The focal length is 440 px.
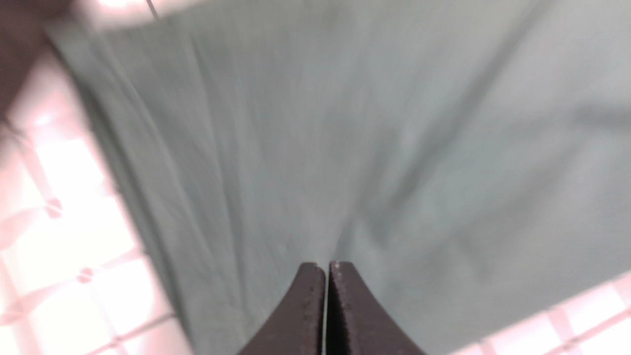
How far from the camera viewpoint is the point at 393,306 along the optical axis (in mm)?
284

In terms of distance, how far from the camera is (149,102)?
11.50 inches

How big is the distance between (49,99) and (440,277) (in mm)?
271

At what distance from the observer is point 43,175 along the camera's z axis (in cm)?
27.9

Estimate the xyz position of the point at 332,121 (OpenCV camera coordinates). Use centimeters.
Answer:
(1.0, -4.1, 29.5)

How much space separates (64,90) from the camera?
281mm

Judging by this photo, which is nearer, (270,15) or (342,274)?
(342,274)

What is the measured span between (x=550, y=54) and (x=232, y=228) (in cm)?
25.4

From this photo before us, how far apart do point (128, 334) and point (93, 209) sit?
80 millimetres

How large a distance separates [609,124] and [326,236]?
0.216m

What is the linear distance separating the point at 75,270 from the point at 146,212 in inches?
2.09

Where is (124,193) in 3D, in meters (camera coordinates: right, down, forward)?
(-0.123, 0.006, 0.286)

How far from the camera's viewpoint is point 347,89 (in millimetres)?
299

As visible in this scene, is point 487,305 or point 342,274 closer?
point 342,274

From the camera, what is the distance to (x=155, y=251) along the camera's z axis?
0.284 metres

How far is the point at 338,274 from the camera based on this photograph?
10.6 centimetres

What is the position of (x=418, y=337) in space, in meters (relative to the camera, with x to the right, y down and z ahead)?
(0.064, 0.097, 0.282)

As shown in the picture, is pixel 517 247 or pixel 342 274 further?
pixel 517 247

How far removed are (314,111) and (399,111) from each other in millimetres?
58

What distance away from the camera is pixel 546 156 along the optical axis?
0.308 metres

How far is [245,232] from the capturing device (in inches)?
11.26
